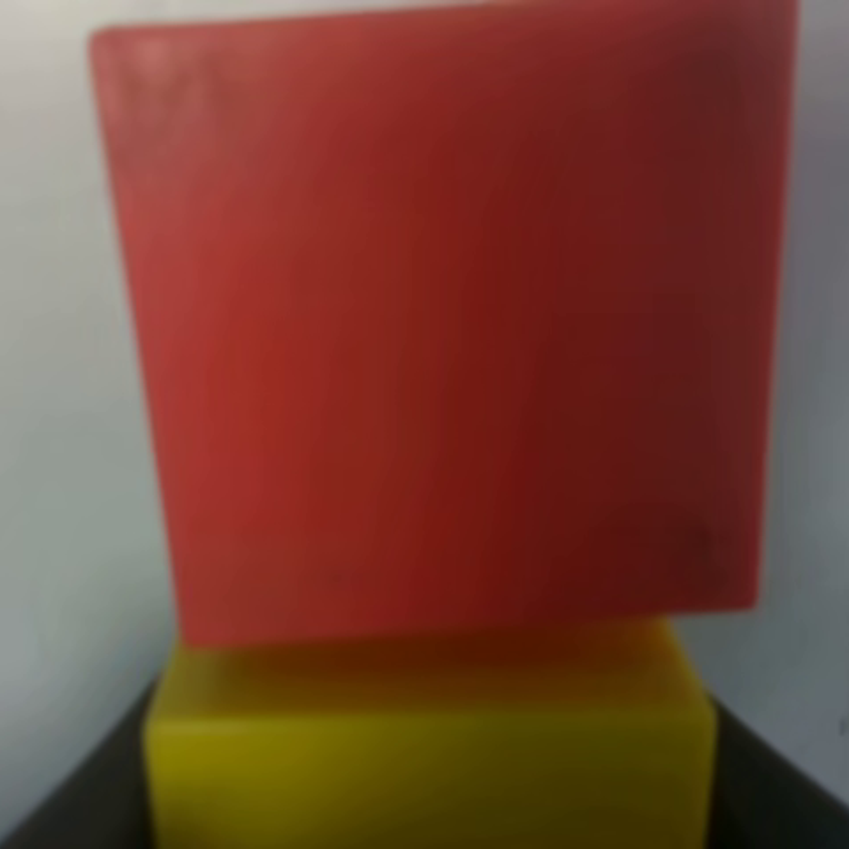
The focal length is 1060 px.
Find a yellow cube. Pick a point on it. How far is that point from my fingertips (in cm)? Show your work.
Where the fingertips would meet: pixel (400, 705), depth ≈ 12.0 cm
Yellow cube: pixel (425, 745), depth ≈ 8.6 cm
Ahead = object depth − fingertip depth = 8.6 − 12.0 = -3.4 cm
Right of the fingertips ≈ 0.1 cm
Down from the fingertips ≈ -0.5 cm
Straight-line distance = √(ahead² + right² + down²) = √((-3.4)² + 0.1² + (-0.5)²) = 3.4 cm
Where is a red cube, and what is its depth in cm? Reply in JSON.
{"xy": [443, 319], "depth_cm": 7.3}
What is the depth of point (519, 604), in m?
0.080
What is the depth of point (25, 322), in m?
0.104
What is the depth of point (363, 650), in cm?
9.2
